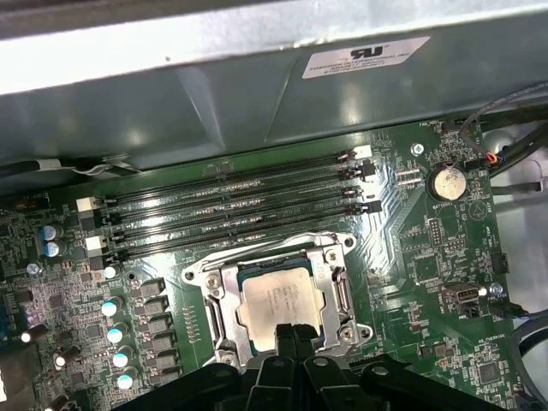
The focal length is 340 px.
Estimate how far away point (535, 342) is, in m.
0.22
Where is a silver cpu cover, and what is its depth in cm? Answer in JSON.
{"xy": [309, 291], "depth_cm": 19.2}
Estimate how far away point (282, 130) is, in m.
0.16
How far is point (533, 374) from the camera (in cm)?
22.9
